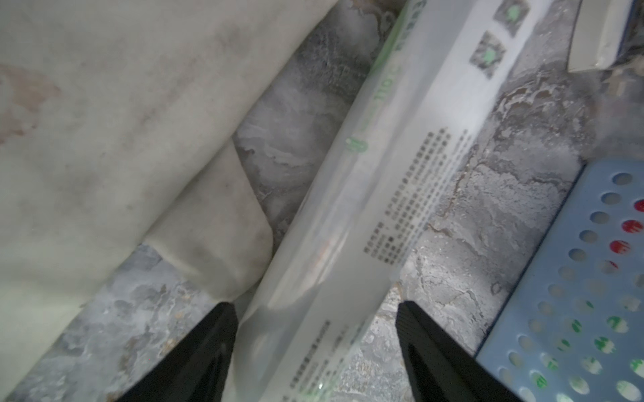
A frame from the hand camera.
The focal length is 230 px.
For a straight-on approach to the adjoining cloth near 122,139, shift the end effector 65 millimeters to the left and 68 millimeters up.
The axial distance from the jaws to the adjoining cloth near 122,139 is 12 millimeters.
